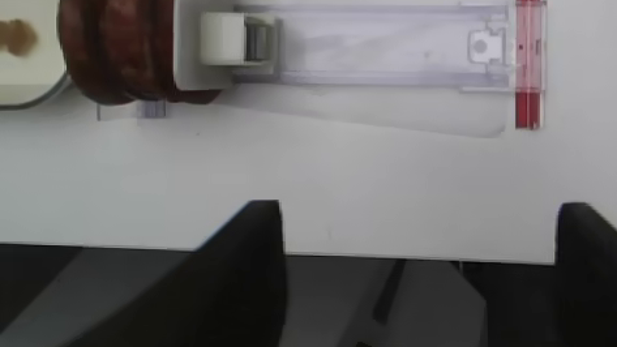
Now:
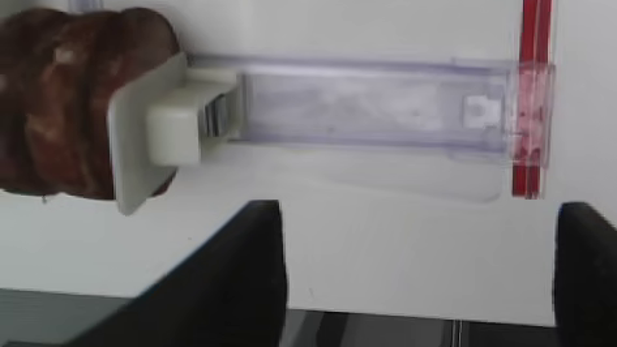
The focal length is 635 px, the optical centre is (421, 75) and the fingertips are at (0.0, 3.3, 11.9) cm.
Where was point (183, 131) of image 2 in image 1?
[231, 30]
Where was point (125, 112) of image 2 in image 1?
[185, 9]
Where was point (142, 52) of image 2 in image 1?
out of view
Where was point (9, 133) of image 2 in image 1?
[87, 19]
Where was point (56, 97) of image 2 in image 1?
out of view
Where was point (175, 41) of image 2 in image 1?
out of view
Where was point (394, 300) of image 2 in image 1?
[407, 241]
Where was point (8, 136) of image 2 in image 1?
[85, 21]
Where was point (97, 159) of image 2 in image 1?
[158, 41]
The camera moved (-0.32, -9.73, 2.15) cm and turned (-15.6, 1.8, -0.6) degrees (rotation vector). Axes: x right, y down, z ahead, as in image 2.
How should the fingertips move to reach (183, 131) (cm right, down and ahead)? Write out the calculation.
In image 1: (231, 30)
Lens distortion: small
Corrected for the turn = (231, 30) rotated by (15.6, -1.8, 0.6) degrees = (198, -156)
Parallax in y = -156 − 131 = -287 px
Pixels from centre = -156 − 75 = -231 px
Depth = (focal length × move down − pixels from centre × move ahead) ÷ parallax = (635 × (-9.73) − (-231) × 2.15) ÷ (-287) = (-6178.55 − (-496.65)) ÷ (-287) = -5681.9 ÷ (-287) = 19.8 cm
Right of the camera = (x − centre x) × depth ÷ focal length = (183 − 421) × 19.8 ÷ 635 = -7.4 cm
Down from the camera = (y − centre y) × depth ÷ focal length = (131 − 75) × 19.8 ÷ 635 = 1.7 cm
From the fingertips = (right, down, depth) − fingertips = (-7.4, 1.7, 19.8) − (0.0, 3.3, 11.9) = (-7.4, -1.6, 7.9) cm
Between the fingers? no
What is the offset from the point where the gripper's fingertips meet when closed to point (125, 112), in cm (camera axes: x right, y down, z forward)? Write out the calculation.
In image 1: (185, 9)
Lens distortion: small
Corrected for the turn = (185, 9) rotated by (15.6, -1.8, 0.6) degrees = (146, -181)
Parallax in y = -181 − 112 = -293 px
Pixels from centre = -181 − 75 = -256 px
Depth = (focal length × move down − pixels from centre × move ahead) ÷ parallax = (635 × (-9.73) − (-256) × 2.15) ÷ (-293) = (-6178.55 − (-550.4)) ÷ (-293) = -5628.15 ÷ (-293) = 19.2 cm
Right of the camera ≈ -8.8 cm
Down from the camera ≈ 1.1 cm
From the fingertips = (right, down, depth) − fingertips = (-8.8, 1.1, 19.2) − (0.0, 3.3, 11.9) = (-8.8, -2.2, 7.3) cm
Between the fingers? no
